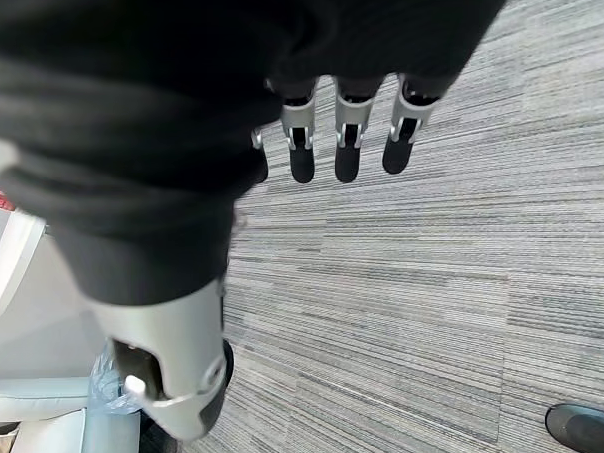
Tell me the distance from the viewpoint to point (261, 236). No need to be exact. roughly 39 inches
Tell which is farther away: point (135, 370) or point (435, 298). point (435, 298)
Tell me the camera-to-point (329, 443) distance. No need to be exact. roughly 27 inches
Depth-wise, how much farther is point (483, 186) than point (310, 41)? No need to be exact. roughly 22 inches
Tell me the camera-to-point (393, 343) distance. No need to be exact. roughly 26 inches
